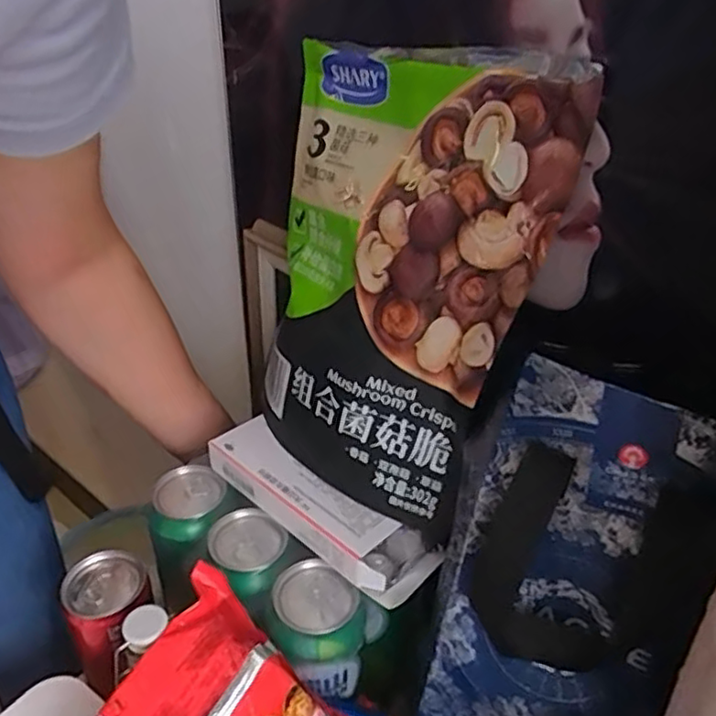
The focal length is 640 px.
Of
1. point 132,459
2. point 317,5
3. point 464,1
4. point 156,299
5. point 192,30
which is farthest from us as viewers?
point 132,459

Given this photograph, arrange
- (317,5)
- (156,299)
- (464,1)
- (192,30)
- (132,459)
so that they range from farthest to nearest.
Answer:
(132,459) → (192,30) → (156,299) → (317,5) → (464,1)

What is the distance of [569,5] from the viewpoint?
0.312 metres

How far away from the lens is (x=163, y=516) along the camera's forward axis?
1.522 feet

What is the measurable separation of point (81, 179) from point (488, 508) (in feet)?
0.967

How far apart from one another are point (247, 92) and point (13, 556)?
0.407 m

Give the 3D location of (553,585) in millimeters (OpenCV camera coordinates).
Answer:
(105, 122, 344)

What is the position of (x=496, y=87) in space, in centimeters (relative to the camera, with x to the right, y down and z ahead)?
(7.6, -14.9, 35.4)

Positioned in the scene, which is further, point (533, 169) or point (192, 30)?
point (192, 30)

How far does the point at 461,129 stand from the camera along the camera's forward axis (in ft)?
1.240

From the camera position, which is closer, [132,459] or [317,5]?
[317,5]

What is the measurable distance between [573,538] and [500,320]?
123 mm

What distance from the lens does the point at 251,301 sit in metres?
0.603

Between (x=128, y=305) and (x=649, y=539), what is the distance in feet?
1.195

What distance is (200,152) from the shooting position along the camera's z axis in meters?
0.636

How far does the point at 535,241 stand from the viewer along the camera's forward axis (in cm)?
35.0

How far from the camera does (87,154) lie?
1.190 ft

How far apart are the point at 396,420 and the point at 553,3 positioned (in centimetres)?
24.5

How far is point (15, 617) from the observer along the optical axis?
0.492 m

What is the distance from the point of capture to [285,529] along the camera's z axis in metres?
0.448

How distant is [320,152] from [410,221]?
99mm

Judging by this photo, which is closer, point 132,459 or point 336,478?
point 336,478

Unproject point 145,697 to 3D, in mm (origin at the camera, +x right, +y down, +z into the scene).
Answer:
(-120, 191, 362)
